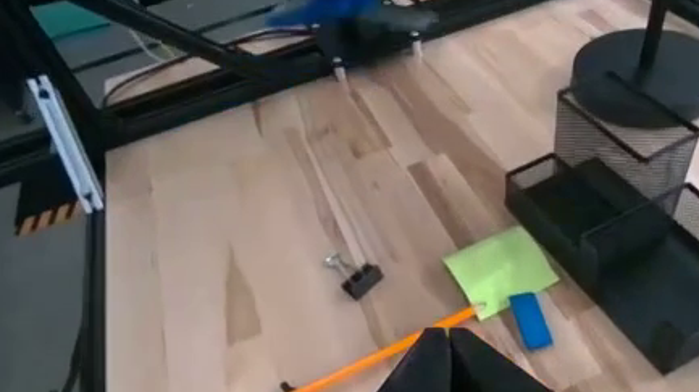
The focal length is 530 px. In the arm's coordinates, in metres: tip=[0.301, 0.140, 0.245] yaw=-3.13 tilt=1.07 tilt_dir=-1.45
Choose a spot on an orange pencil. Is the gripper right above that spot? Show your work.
Orange pencil: at (359, 363)
Spot straight below the gripper: below the picture
Offset right in the picture ≈ -0.091 m
Offset up in the picture ≈ 0.136 m
Picture right, in the arm's axes = (cos(yaw), sin(yaw)) = (cos(-3.13), sin(-3.13)) = (-1.000, -0.012)
Picture up, in the arm's axes = (-sin(yaw), cos(yaw)) = (0.012, -1.000)
Move = offset right · picture right + offset up · picture up = -0.091 · (-1.000, -0.012) + 0.136 · (0.012, -1.000) = (0.093, -0.135) m
Goal = tip + move = (0.301, 0.140) + (0.093, -0.135) = (0.394, 0.005) m
Length of the move = √(0.093² + (-0.135)²) = 0.164 m
Lined up (within 0.02 m)? 0.164 ≥ 0.02, so no
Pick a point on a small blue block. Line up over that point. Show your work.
Small blue block: at (535, 334)
Spot straight below the gripper: below the picture
Offset right in the picture ≈ 0.040 m
Offset up in the picture ≈ 0.154 m
Picture right, in the arm's axes = (cos(yaw), sin(yaw)) = (cos(-3.13), sin(-3.13)) = (-1.000, -0.012)
Picture up, in the arm's axes = (-sin(yaw), cos(yaw)) = (0.012, -1.000)
Move = offset right · picture right + offset up · picture up = 0.040 · (-1.000, -0.012) + 0.154 · (0.012, -1.000) = (-0.038, -0.154) m
Goal = tip + move = (0.301, 0.140) + (-0.038, -0.154) = (0.263, -0.014) m
Length of the move = √((-0.038)² + (-0.154)²) = 0.159 m
Already lined up (within 0.02 m)? 0.159 ≥ 0.02, so no
